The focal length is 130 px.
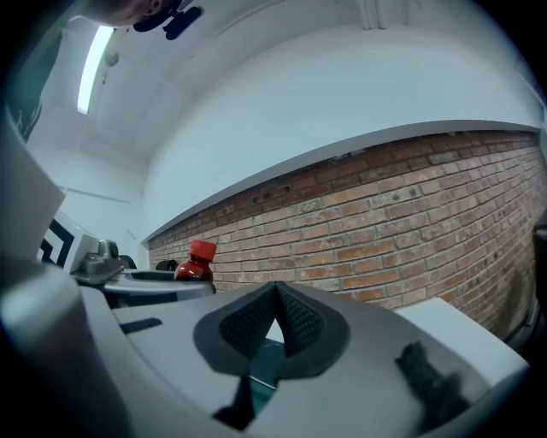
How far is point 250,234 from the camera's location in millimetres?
693

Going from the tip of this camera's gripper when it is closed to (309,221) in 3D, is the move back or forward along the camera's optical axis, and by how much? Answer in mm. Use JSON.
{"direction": "forward", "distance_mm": 451}

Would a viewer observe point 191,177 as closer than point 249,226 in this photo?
No

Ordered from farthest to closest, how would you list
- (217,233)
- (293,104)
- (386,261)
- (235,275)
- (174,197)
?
(174,197)
(217,233)
(235,275)
(293,104)
(386,261)

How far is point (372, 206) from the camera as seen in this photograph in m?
0.448

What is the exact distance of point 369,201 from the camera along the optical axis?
455mm

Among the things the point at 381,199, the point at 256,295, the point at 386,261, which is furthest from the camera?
the point at 381,199

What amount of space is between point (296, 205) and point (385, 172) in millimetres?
426

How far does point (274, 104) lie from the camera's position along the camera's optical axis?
571 mm

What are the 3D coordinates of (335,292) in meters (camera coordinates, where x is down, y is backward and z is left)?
(0.309, -0.463, -0.249)

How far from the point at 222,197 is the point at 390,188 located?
0.832m

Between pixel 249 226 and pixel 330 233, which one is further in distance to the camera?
pixel 249 226

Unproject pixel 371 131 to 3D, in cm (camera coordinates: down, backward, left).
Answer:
(-31.6, -35.2, -34.9)

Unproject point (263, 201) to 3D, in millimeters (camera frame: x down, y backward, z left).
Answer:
(-89, -682, 62)

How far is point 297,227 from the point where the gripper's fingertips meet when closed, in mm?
485

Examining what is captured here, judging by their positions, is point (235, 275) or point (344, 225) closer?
point (344, 225)

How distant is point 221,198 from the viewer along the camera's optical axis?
744mm

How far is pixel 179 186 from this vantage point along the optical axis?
915 mm

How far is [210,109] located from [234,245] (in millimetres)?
1264

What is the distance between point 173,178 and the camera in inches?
40.11

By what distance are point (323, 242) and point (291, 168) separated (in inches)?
13.79

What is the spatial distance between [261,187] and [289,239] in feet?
1.041

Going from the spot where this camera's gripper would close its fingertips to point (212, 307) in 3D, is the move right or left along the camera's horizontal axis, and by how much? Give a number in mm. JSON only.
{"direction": "left", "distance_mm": 27}

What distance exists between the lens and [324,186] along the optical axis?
547 millimetres

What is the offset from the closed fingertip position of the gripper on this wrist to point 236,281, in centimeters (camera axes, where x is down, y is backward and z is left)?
(32.1, -59.1, 22.1)

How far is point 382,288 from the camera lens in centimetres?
38.3

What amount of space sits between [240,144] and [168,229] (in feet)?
4.373
